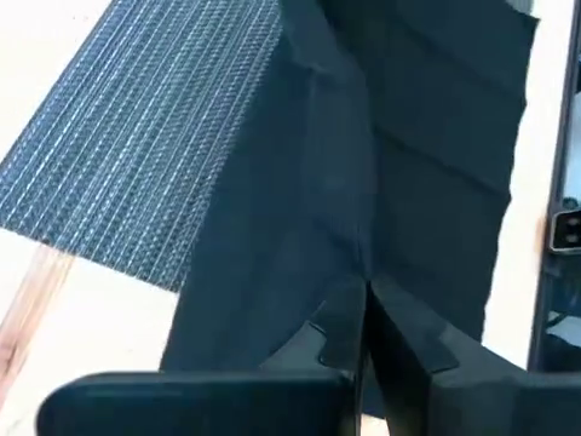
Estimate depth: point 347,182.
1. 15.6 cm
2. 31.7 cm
2. 31.7 cm
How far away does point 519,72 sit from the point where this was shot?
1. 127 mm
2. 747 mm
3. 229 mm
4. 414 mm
4. 414 mm
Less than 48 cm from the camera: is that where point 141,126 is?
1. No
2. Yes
2. Yes
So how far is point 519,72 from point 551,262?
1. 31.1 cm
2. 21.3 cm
2. 21.3 cm
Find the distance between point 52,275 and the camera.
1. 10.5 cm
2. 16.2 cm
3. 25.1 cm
3. 25.1 cm
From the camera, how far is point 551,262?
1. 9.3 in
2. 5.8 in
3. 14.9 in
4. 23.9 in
3. 14.9 in
